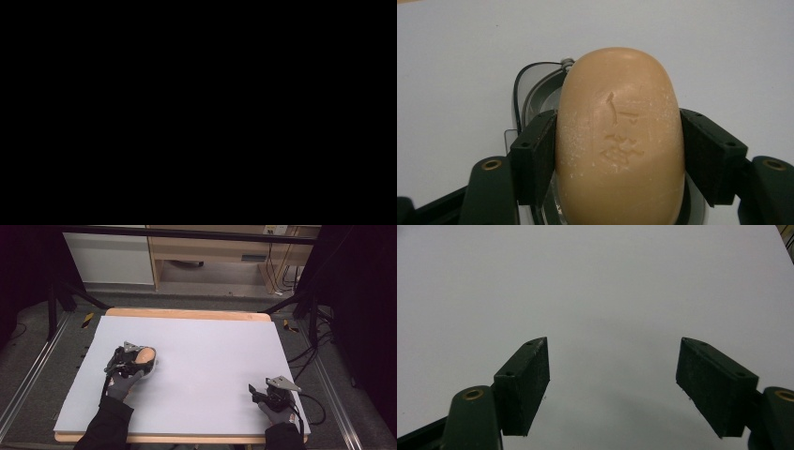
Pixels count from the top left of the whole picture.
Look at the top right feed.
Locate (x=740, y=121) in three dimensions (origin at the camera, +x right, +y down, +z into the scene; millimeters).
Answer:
(126, 8, 176)

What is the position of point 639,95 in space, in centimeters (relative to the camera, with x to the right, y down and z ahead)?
(1.7, -0.7, 8.0)

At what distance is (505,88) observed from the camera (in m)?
0.188

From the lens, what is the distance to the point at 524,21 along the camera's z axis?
0.776ft

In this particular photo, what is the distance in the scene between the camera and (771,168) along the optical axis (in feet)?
0.200

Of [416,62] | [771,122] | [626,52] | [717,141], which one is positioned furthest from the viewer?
[416,62]

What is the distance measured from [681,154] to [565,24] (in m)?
0.207

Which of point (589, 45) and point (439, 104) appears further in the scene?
point (589, 45)

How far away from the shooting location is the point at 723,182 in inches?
2.64

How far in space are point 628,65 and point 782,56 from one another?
0.233m

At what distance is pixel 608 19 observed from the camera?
0.796 ft

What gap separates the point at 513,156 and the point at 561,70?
0.088m

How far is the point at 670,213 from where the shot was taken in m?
0.074

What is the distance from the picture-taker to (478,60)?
20.5 centimetres

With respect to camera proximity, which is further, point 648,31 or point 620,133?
point 648,31

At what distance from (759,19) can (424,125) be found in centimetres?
37.6

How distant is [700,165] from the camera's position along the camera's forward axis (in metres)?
0.076
